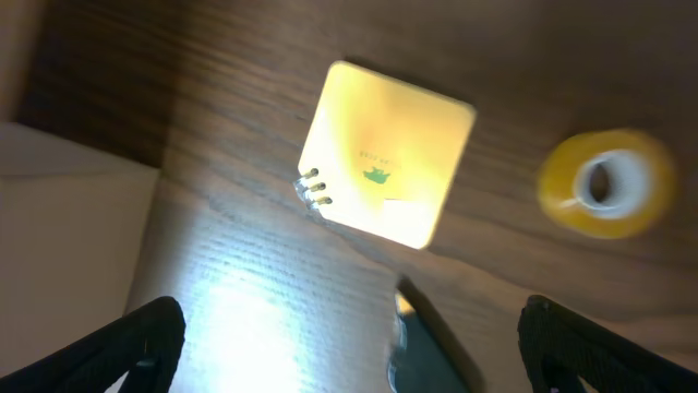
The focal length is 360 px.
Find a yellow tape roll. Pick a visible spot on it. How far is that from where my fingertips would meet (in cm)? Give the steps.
Where the fingertips would meet: pixel (344, 325), depth ≈ 9.5 cm
Yellow tape roll: pixel (622, 151), depth ≈ 17.4 cm
Ahead = object depth - fingertip depth = 17.4 - 9.5 = 7.9 cm
Right of the fingertips ≈ 13.8 cm
Down from the fingertips ≈ -5.6 cm
Distance = √(ahead² + right² + down²) = √(7.9² + 13.8² + (-5.6)²) = 16.9 cm
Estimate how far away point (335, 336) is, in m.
0.213
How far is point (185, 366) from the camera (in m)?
0.219
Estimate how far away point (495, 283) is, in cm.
20.6
